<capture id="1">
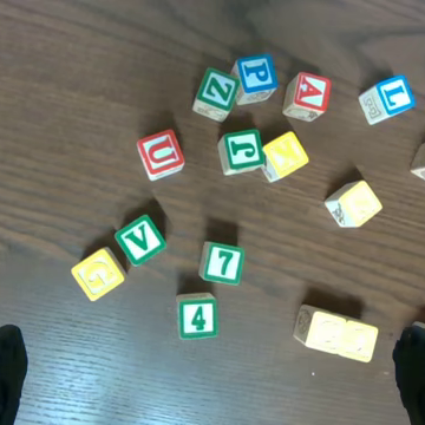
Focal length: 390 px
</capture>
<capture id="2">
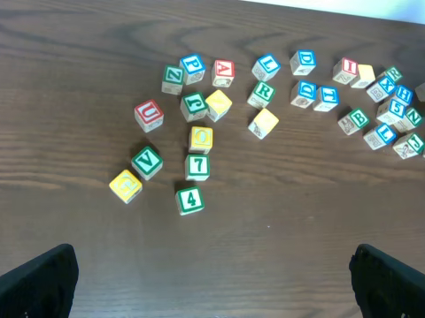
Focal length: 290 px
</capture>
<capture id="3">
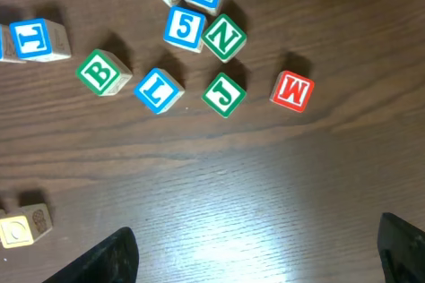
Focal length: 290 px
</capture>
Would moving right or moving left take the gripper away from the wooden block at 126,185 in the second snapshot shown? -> right
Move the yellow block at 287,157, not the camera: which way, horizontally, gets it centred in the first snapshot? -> left
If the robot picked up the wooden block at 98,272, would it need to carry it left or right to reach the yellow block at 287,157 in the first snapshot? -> right
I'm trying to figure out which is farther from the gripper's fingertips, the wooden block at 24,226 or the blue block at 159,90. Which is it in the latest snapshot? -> the wooden block
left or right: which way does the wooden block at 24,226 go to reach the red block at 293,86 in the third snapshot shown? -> right
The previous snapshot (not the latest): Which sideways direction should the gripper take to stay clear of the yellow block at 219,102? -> left
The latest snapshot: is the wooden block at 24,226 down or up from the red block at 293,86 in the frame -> down
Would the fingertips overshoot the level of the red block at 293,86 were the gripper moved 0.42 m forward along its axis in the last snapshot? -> yes
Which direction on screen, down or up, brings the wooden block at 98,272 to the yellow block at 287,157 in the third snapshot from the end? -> up
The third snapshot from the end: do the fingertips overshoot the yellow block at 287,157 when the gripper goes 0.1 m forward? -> no
